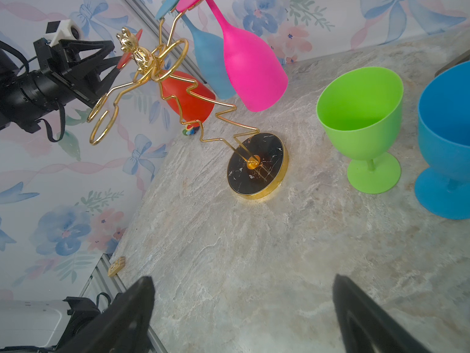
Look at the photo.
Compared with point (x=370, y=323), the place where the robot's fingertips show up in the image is higher.
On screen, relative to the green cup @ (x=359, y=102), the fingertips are lower.
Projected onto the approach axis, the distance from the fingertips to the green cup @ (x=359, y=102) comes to 20.4cm.
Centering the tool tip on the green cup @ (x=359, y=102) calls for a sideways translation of 15.1cm to the right.
